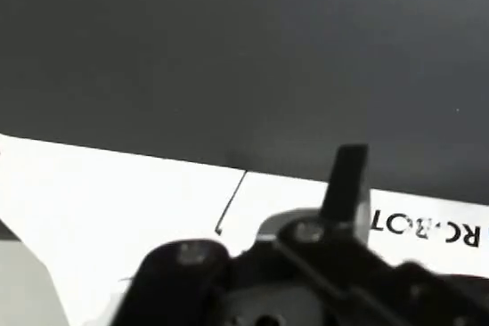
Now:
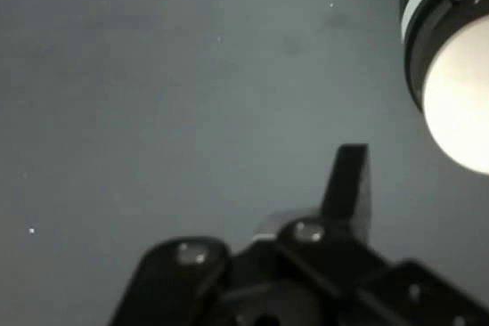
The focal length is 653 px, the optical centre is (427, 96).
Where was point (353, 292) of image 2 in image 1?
on the gripper
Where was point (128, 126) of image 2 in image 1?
out of view
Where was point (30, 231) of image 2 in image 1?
[459, 108]
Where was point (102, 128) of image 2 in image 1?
out of view
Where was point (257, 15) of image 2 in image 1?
out of view
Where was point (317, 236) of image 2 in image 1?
on the gripper
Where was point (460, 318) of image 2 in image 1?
on the gripper
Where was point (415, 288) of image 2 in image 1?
on the gripper
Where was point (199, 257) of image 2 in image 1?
on the gripper
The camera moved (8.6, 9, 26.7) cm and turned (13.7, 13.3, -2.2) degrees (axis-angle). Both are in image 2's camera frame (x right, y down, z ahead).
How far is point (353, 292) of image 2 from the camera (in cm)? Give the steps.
Match in image 1: it moves with the camera, so can't triangulate
Estimated depth ≈ 9.3 cm
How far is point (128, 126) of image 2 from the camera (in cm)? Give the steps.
Match in image 1: out of view, so can't triangulate
Estimated depth ≈ 31.4 cm
